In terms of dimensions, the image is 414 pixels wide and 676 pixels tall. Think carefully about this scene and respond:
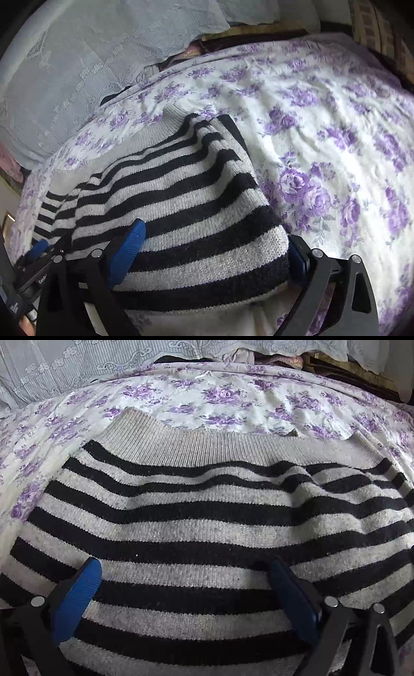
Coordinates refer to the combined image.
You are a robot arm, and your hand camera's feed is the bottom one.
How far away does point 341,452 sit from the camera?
0.192 meters

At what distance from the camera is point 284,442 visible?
0.197 m

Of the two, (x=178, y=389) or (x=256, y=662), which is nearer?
(x=256, y=662)

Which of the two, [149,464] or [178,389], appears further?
[178,389]

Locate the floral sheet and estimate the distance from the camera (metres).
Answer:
[219,397], 0.326 metres

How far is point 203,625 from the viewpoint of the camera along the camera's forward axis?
86 mm

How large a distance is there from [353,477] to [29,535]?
10.47 inches

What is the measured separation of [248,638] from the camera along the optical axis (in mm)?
81

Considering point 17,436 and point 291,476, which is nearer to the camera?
point 291,476

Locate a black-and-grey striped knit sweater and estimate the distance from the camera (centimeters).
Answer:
(186,518), 12.6 centimeters

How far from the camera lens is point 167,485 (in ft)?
0.506

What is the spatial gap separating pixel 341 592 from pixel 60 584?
0.147 meters

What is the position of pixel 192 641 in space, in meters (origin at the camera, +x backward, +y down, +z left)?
(-0.081, 0.065, 0.005)

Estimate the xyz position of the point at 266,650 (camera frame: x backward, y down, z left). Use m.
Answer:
(-0.077, 0.069, -0.031)

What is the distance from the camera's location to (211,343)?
413 mm

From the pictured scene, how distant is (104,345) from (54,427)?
0.358 m

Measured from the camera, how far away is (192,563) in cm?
10.7

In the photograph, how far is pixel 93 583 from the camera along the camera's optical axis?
0.297ft

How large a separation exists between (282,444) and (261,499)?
93 millimetres
